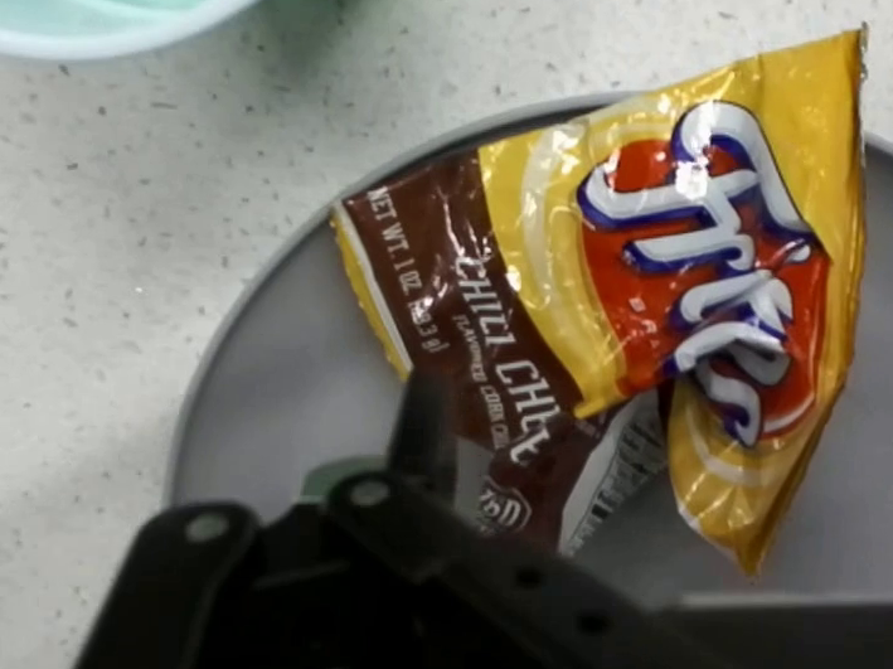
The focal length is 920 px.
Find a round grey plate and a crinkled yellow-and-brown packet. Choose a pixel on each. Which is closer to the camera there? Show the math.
Round grey plate: pixel (888, 534), depth ≈ 25.5 cm
Crinkled yellow-and-brown packet: pixel (597, 261), depth ≈ 21.6 cm
Depths: 21.6 < 25.5
Answer: crinkled yellow-and-brown packet
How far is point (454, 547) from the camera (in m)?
0.097
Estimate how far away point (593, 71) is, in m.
0.233
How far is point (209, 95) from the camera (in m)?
0.239
